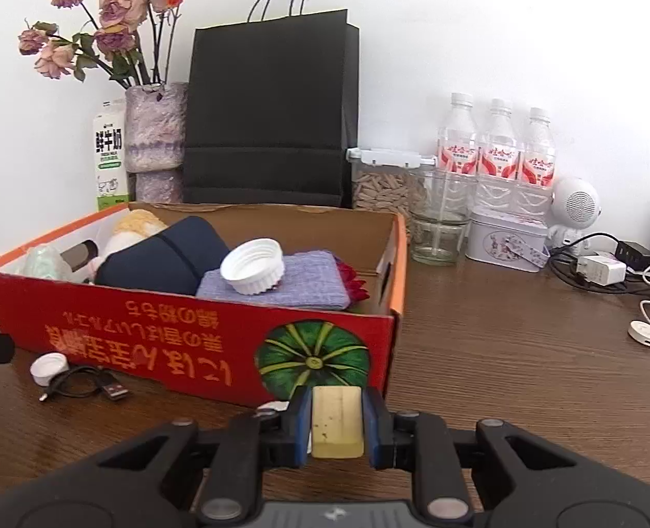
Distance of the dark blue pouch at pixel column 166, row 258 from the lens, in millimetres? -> 265 millimetres
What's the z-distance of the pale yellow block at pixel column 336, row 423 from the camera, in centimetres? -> 11.1 centimetres
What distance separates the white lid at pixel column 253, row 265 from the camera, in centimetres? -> 24.8 centimetres
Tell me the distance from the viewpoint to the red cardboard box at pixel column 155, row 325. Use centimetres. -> 19.7 centimetres
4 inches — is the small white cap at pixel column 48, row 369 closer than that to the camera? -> no
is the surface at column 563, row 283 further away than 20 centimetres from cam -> yes
